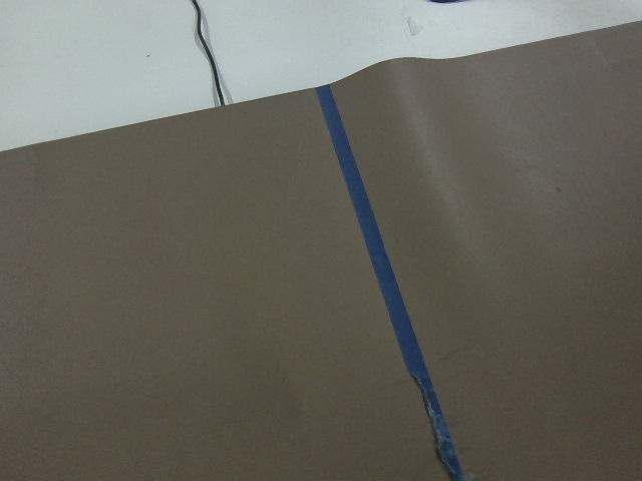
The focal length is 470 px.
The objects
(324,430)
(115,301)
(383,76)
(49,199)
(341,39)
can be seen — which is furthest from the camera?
(341,39)

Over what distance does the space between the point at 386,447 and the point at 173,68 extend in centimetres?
40.0

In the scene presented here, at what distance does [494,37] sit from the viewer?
0.48m

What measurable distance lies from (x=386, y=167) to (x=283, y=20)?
0.914ft

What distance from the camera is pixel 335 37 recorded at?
477mm

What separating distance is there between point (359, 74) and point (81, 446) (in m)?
0.28

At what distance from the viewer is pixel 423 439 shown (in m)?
0.23

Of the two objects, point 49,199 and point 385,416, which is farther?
point 49,199

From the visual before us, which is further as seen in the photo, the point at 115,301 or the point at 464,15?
the point at 464,15

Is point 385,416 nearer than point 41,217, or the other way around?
point 385,416

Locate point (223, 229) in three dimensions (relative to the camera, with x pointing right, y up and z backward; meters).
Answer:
(-0.059, 0.008, -0.280)

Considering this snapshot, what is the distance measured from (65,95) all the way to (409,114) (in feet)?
1.11

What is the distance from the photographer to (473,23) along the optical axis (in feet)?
1.59

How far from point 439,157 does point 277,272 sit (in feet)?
0.42

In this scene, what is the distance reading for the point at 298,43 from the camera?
0.47 m

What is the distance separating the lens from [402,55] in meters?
0.47

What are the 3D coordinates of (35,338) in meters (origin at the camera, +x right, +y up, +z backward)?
(-0.157, -0.052, -0.256)

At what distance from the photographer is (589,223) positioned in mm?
280

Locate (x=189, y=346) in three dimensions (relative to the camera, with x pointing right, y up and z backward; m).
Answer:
(-0.072, -0.056, -0.254)

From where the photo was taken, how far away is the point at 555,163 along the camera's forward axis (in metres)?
0.30

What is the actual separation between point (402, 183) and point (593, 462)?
17.9cm

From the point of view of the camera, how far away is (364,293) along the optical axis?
0.867 feet

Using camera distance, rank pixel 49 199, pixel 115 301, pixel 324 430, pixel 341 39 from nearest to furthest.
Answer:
pixel 324 430 < pixel 115 301 < pixel 49 199 < pixel 341 39
